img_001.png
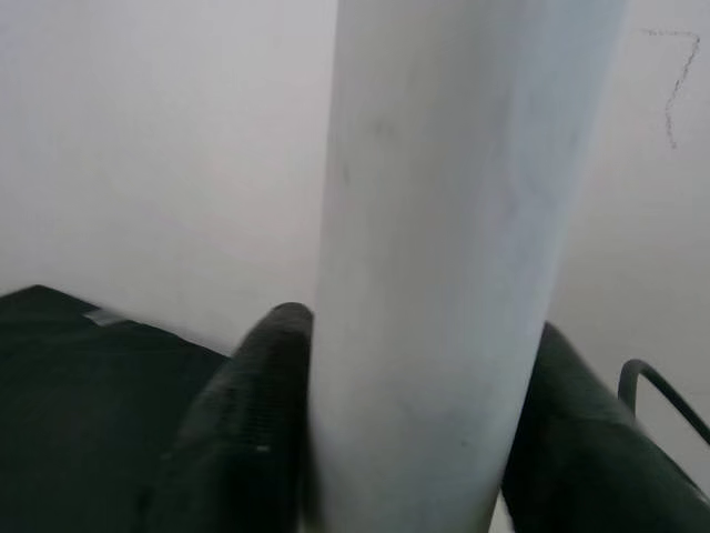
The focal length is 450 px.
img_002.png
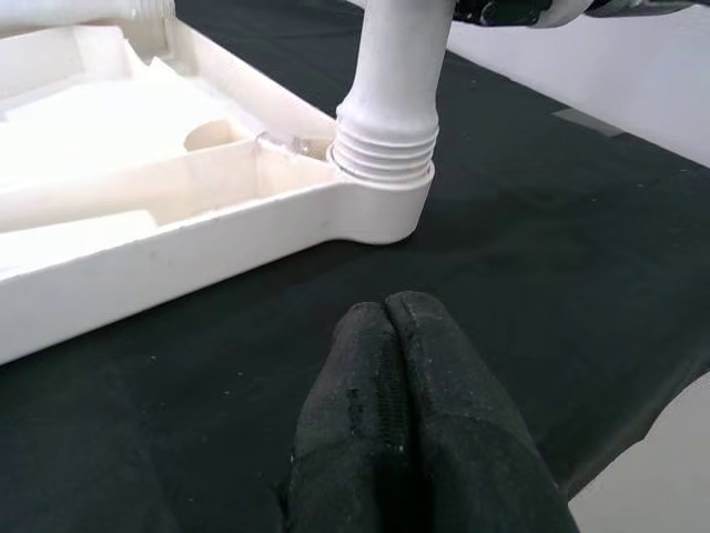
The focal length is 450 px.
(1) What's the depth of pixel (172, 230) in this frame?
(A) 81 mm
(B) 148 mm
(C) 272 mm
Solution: (B)
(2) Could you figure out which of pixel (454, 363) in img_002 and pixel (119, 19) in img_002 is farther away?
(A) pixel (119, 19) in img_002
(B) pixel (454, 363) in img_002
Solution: (A)
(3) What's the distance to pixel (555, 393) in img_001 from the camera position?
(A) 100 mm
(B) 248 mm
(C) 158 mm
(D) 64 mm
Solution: (D)
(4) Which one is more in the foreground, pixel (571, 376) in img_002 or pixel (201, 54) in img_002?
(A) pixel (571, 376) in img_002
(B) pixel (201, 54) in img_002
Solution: (A)
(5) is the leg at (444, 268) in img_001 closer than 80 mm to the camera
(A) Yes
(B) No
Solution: (A)
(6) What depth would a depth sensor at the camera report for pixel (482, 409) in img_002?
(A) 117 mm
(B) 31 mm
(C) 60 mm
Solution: (C)
